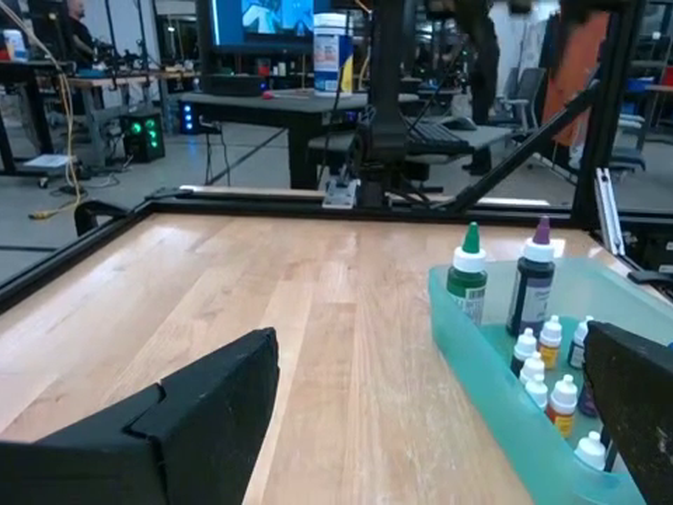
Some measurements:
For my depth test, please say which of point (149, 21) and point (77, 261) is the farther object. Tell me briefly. Comparing point (77, 261) and point (149, 21), the more distant object is point (149, 21).
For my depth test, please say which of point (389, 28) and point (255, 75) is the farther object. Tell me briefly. Comparing point (255, 75) and point (389, 28), the more distant object is point (255, 75).
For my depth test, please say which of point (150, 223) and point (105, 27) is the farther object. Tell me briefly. Comparing point (105, 27) and point (150, 223), the more distant object is point (105, 27).
